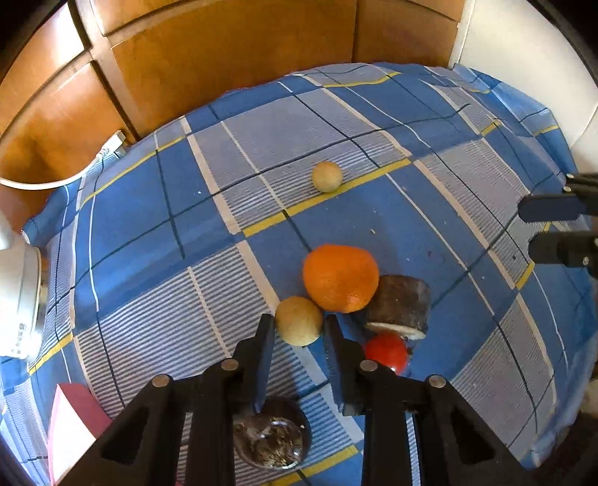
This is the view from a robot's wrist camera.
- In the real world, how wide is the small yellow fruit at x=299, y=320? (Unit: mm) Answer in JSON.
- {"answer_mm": 25}
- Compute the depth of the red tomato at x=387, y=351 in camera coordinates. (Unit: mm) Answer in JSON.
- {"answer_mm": 103}
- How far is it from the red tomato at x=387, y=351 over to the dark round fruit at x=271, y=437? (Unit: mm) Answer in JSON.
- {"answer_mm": 71}
